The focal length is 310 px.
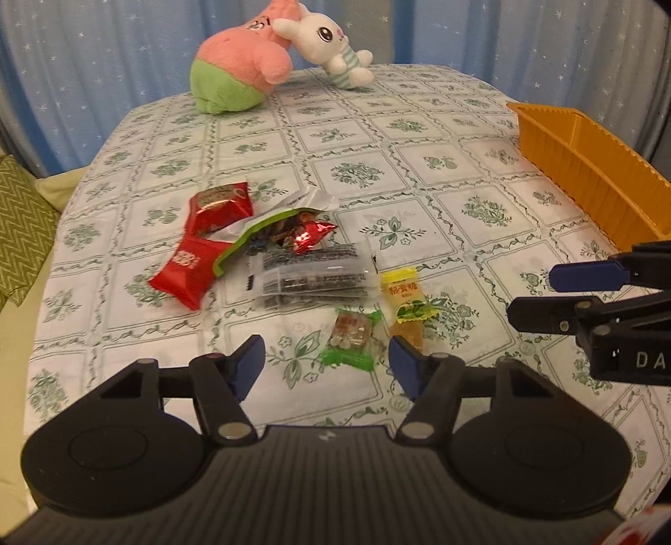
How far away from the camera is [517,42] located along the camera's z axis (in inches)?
24.06

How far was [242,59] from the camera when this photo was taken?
14.06 inches

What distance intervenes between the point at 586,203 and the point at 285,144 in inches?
14.45

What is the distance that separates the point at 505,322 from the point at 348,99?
40.9 cm

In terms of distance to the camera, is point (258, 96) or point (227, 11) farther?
point (227, 11)

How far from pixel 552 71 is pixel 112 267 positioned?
1.118 meters

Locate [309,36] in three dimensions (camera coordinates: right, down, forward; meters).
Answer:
(-0.027, -0.351, 0.390)

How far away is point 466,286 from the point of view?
21.7cm

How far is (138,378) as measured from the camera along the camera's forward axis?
78mm

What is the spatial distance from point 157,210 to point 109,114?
0.797 meters

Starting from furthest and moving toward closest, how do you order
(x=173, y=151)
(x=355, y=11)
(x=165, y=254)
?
(x=355, y=11)
(x=173, y=151)
(x=165, y=254)

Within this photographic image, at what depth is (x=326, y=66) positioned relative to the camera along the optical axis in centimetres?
44.2

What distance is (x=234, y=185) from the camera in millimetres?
263

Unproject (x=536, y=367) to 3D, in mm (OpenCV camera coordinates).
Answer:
(141, 69, 171)

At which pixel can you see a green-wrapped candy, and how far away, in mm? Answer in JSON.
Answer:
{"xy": [351, 338], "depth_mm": 180}

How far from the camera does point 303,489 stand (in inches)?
1.76

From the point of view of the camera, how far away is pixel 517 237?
24.9 cm

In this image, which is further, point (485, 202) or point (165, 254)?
point (485, 202)
